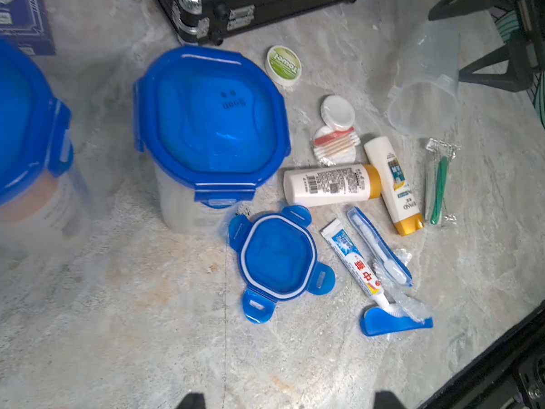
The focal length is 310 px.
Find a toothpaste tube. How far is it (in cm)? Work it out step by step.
Pixel: (335, 234)
Opposite edges: (328, 225), (391, 309)
Apparent size = √((391 − 328)² + (309 − 225)²) = 105 px
True size ≈ 11.8 cm
Depth = focal length × true size / apparent size = 310 × 11.8 / 105 = 34.8 cm
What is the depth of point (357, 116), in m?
0.403
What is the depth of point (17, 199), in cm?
14.0
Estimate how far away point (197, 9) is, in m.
0.290
